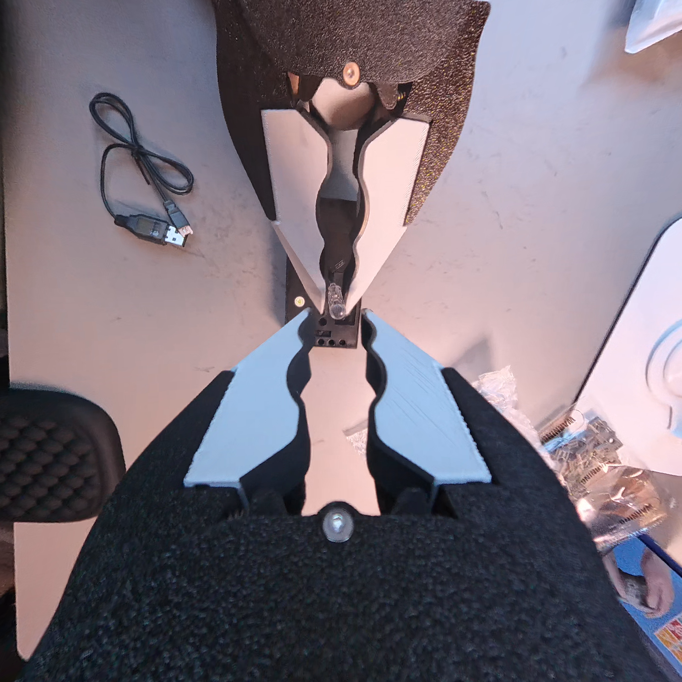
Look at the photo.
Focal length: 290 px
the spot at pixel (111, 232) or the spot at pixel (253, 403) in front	the spot at pixel (253, 403)
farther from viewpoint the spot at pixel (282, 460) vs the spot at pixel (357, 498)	the spot at pixel (357, 498)
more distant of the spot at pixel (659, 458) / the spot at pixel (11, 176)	the spot at pixel (659, 458)
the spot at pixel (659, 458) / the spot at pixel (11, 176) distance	603 mm
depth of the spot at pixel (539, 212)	222 mm
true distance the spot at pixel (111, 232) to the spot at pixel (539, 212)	327 mm
